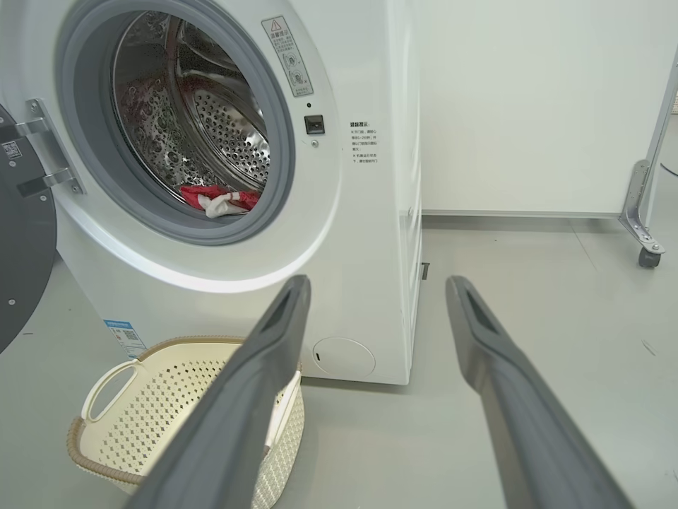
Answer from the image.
| nearer the camera, point (90, 196) or point (657, 478) | Point (657, 478). |
| nearer the camera, point (573, 256) or point (238, 273) | Point (238, 273). |
| estimated depth of point (539, 352) | 590 mm. |
| point (131, 211) observed depth | 519 mm. |
| point (354, 348) depth value | 530 mm. |
| 3D distance between point (657, 478) and point (131, 211) | 794 mm. |
